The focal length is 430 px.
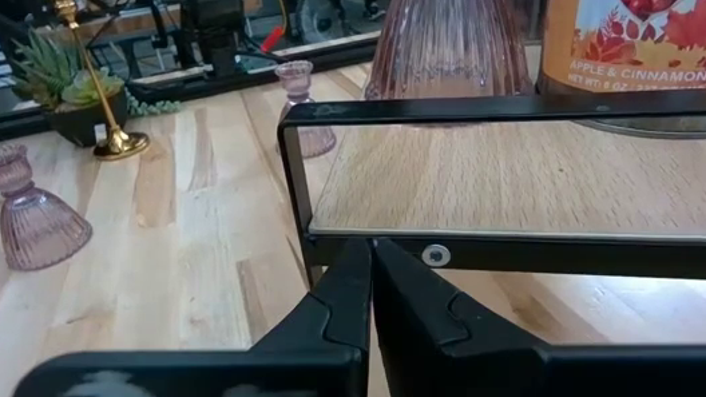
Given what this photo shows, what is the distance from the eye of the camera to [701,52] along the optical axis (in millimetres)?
124

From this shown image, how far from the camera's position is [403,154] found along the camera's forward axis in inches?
5.76

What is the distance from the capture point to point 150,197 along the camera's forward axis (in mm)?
430

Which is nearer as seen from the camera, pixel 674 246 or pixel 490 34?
pixel 674 246

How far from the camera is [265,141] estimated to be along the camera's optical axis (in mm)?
515

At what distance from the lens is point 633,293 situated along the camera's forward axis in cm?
27.4

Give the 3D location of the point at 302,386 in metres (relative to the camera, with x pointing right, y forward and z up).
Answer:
(-0.004, 0.036, -0.016)

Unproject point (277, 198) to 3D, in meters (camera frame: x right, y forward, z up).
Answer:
(-0.072, 0.406, 0.000)

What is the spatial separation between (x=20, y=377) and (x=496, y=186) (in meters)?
0.303

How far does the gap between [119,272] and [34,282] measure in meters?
0.070

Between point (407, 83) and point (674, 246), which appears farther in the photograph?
point (407, 83)

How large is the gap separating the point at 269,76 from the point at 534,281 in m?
0.541

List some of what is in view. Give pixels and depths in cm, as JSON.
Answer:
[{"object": "gold candlestick", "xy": [99, 83], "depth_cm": 52.0}, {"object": "plant", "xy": [64, 76], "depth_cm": 53.0}, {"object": "pink cup", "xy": [32, 210], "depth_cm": 34.5}]

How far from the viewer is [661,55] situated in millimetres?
128

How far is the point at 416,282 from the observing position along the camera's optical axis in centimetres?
8.1

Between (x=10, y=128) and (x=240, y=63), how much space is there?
0.349 m

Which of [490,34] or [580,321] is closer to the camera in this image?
[490,34]

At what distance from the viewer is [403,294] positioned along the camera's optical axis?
79 millimetres
